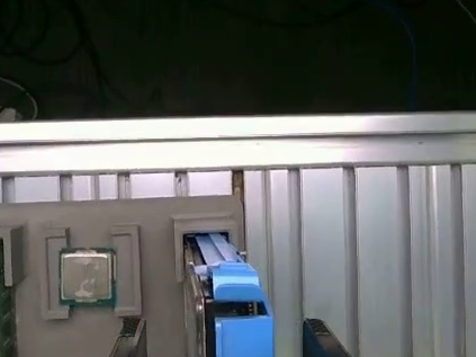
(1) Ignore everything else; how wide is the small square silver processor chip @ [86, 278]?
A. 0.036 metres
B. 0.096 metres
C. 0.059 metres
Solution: A.
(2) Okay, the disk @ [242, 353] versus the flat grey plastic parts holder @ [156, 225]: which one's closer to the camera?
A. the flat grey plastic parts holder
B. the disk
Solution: B.
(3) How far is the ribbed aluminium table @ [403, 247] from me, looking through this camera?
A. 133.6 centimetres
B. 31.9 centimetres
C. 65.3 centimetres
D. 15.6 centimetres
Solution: B.
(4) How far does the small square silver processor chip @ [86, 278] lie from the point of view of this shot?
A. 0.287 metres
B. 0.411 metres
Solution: A.
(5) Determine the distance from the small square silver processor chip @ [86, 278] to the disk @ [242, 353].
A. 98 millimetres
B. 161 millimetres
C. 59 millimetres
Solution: B.
